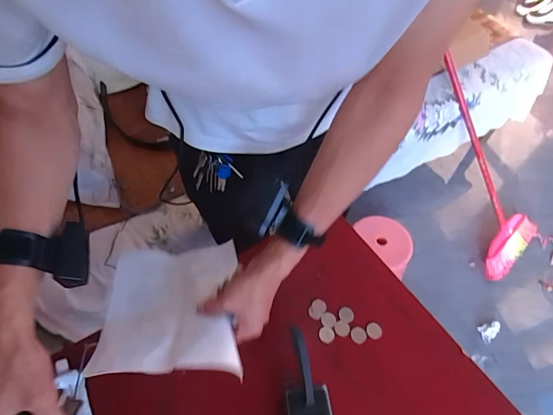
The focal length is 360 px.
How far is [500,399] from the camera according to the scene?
0.540 meters

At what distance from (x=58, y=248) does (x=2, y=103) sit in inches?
6.21

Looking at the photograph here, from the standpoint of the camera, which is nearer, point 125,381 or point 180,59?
point 180,59

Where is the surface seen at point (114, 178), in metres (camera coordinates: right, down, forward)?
(-0.463, -0.080, 1.024)

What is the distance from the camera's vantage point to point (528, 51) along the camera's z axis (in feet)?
4.619

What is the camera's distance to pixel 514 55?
54.21 inches

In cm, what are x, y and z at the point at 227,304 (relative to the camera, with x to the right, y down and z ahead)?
(-6.5, 12.8, 46.7)

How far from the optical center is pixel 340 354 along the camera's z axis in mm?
569

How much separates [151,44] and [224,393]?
47.7 cm

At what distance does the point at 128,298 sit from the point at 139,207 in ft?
1.640

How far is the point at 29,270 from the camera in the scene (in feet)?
1.172

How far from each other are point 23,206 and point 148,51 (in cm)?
21.3

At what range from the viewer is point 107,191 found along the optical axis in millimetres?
976

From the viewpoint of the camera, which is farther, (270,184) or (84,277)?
(270,184)

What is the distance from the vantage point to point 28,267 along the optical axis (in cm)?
35.7

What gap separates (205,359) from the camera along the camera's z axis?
1.344ft

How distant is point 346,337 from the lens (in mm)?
583

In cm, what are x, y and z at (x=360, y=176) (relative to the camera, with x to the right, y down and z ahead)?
(9.2, -3.3, 41.4)

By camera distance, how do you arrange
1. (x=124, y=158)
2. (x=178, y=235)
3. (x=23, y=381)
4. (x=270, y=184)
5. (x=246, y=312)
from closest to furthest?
(x=23, y=381) → (x=246, y=312) → (x=270, y=184) → (x=178, y=235) → (x=124, y=158)

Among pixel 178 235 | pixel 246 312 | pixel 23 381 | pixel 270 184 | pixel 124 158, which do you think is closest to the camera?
pixel 23 381

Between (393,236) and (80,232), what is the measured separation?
3.516ft

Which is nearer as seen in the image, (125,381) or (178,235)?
(125,381)

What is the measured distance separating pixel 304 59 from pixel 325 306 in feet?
1.326
